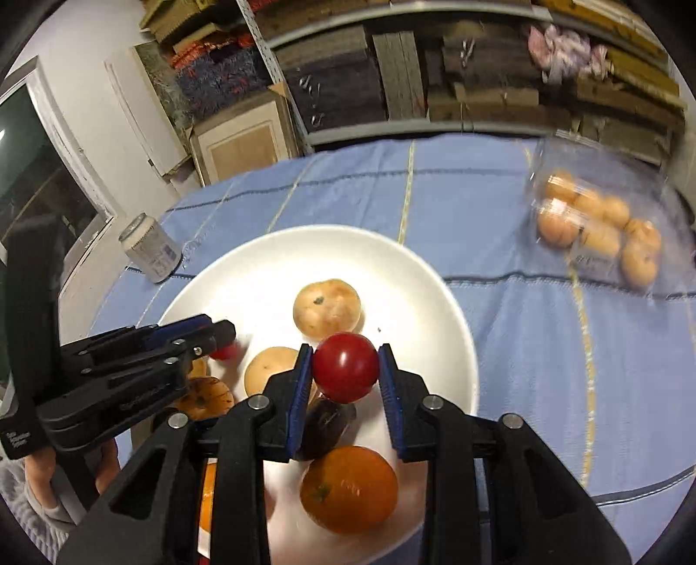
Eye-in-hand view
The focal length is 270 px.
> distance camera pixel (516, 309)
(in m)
0.161 meters.
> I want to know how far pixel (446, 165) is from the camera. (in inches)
11.3 inches.
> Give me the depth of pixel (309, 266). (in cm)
22.3 centimeters.
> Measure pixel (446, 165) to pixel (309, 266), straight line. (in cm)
21.4 centimeters.
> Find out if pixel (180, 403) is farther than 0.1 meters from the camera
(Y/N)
Y.
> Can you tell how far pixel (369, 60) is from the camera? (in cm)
76.3 centimeters.
